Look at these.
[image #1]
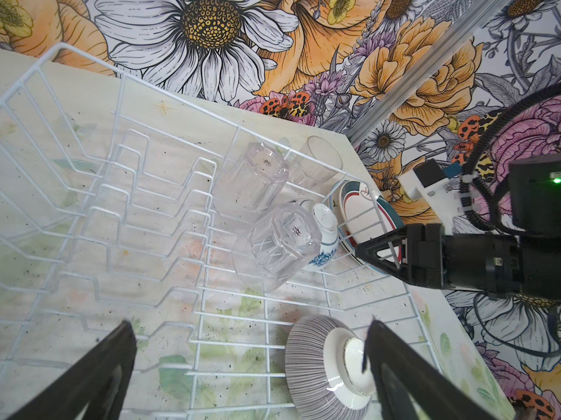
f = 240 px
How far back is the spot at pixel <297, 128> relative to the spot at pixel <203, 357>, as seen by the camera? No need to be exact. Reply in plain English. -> With the spot at pixel <203, 357> set to zero depth, the spot at pixel <297, 128> sits at 388 mm.
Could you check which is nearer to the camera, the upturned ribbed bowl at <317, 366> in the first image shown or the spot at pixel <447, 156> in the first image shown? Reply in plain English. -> Out of the upturned ribbed bowl at <317, 366> in the first image shown and the spot at pixel <447, 156> in the first image shown, closest to the camera is the upturned ribbed bowl at <317, 366> in the first image shown.
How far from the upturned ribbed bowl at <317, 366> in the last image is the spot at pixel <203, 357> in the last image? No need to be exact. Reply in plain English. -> The segment joining the spot at pixel <203, 357> in the last image and the upturned ribbed bowl at <317, 366> in the last image has a length of 122 mm.
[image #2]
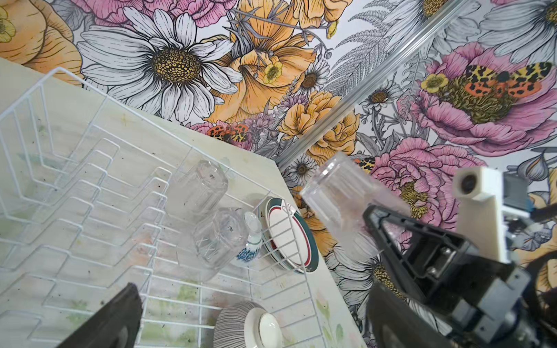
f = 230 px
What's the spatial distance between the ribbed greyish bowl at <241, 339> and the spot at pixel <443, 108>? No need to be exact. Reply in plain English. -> The direct distance between the ribbed greyish bowl at <241, 339> and the spot at pixel <443, 108> works out to 773 mm.
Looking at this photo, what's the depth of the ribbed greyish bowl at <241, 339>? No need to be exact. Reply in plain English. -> Relative to the camera, the ribbed greyish bowl at <241, 339> sits at a depth of 312 mm.
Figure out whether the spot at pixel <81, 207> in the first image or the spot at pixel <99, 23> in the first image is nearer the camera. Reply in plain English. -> In the comparison between the spot at pixel <99, 23> in the first image and the spot at pixel <81, 207> in the first image, the closer to the camera is the spot at pixel <81, 207> in the first image.
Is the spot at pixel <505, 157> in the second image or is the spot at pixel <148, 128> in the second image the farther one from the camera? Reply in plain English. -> Of the pair the spot at pixel <505, 157> in the second image and the spot at pixel <148, 128> in the second image, the one farther out is the spot at pixel <505, 157> in the second image.
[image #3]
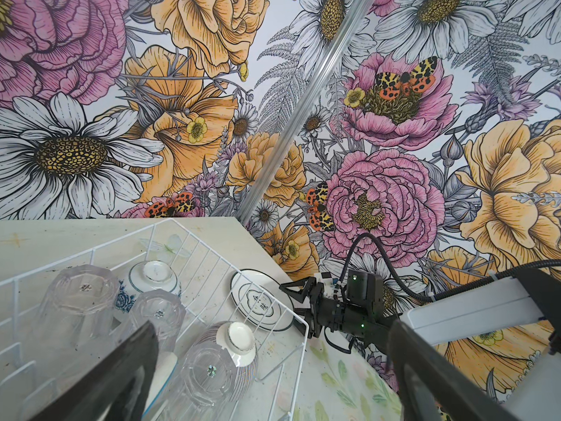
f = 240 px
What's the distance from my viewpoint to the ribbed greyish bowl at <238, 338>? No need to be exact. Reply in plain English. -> The depth at the ribbed greyish bowl at <238, 338> is 371 mm.
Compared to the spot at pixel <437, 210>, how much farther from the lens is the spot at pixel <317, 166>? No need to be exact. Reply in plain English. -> The range offset of the spot at pixel <317, 166> beyond the spot at pixel <437, 210> is 172 mm.
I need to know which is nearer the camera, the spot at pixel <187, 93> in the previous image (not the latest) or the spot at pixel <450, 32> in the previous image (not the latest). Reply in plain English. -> The nearer to the camera, of the spot at pixel <187, 93> in the previous image (not the latest) and the spot at pixel <450, 32> in the previous image (not the latest), is the spot at pixel <187, 93> in the previous image (not the latest).
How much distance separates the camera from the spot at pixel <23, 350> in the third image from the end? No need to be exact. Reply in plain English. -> Judging by eye, the spot at pixel <23, 350> in the third image from the end is 176 mm from the camera.
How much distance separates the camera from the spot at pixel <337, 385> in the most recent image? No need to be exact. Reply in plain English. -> The camera is separated from the spot at pixel <337, 385> in the most recent image by 526 mm.
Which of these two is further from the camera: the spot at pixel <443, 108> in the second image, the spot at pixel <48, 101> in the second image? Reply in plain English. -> Comparing the spot at pixel <443, 108> in the second image with the spot at pixel <48, 101> in the second image, the object at greater depth is the spot at pixel <443, 108> in the second image.
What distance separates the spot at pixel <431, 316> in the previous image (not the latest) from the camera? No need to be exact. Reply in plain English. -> The depth at the spot at pixel <431, 316> in the previous image (not the latest) is 352 mm.
